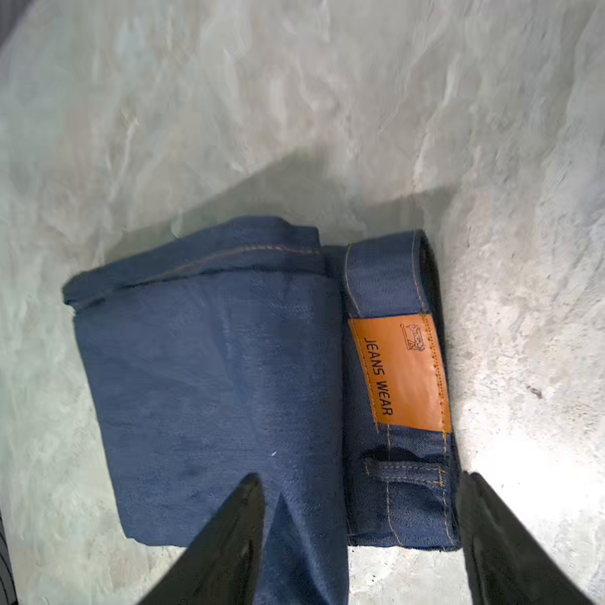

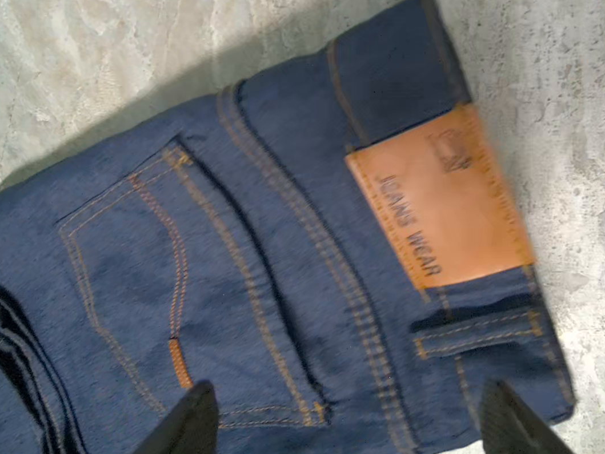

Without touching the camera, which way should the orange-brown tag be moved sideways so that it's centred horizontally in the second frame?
left

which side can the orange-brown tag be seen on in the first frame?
right

